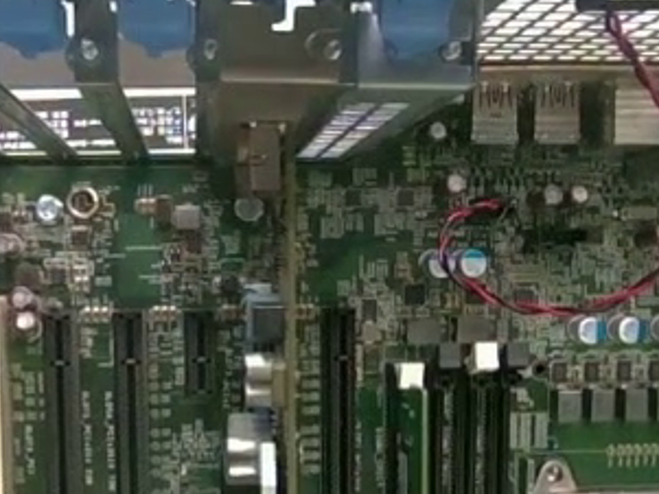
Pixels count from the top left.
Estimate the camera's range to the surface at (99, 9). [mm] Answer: 141 mm
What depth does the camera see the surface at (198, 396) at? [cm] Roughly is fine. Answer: 25 cm
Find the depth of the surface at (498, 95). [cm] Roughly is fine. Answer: 25 cm
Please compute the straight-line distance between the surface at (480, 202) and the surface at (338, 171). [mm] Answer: 43 mm
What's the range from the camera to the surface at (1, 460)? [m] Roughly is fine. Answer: 0.23 m
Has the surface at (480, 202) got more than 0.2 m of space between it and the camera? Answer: yes
